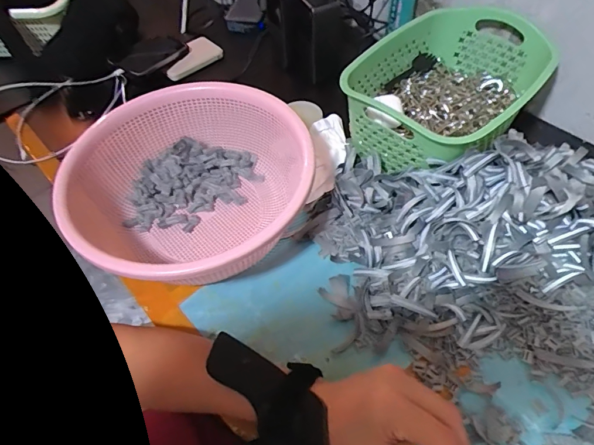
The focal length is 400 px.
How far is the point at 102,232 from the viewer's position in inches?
18.51

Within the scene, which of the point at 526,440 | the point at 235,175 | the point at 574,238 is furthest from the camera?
the point at 235,175

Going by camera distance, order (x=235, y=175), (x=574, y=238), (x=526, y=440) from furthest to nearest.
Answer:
(x=235, y=175)
(x=574, y=238)
(x=526, y=440)

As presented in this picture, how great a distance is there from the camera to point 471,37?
59.9cm

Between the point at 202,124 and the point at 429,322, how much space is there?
0.382m

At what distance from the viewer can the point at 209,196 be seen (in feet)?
1.752

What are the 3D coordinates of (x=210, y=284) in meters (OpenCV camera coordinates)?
(-0.099, 0.071, 0.461)

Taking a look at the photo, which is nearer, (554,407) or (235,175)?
(554,407)

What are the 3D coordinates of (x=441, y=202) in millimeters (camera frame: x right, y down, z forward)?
(166, -23, 466)

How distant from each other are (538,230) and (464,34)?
0.336 meters

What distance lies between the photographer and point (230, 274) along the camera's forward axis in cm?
45.4

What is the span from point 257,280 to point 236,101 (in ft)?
0.785

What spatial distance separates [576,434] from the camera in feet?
1.202

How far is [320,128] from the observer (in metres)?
0.585

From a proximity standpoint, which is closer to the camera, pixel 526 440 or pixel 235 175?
pixel 526 440

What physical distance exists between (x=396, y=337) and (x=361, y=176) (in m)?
0.205

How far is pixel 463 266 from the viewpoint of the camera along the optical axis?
17.40 inches

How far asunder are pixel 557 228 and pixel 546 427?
19.3 centimetres

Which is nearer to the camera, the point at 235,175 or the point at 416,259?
the point at 416,259

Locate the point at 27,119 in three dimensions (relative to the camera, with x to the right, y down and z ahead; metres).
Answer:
(-0.423, -0.162, 0.634)

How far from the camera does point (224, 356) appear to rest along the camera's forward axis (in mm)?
334

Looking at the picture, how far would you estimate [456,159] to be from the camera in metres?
0.457

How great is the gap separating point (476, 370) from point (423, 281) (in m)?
0.100
